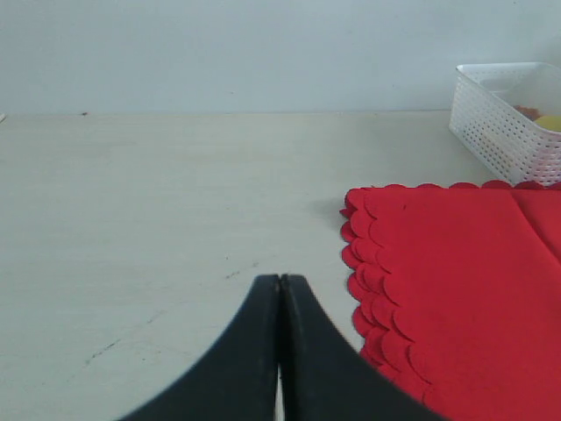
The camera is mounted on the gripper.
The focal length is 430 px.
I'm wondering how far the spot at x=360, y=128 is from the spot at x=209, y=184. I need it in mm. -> around 255mm
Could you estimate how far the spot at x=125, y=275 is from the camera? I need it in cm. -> around 39.2cm
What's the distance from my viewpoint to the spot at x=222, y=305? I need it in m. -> around 0.364m
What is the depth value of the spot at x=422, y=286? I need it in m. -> around 0.370m
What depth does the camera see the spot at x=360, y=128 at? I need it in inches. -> around 25.3in
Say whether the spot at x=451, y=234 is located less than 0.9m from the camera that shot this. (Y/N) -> Y
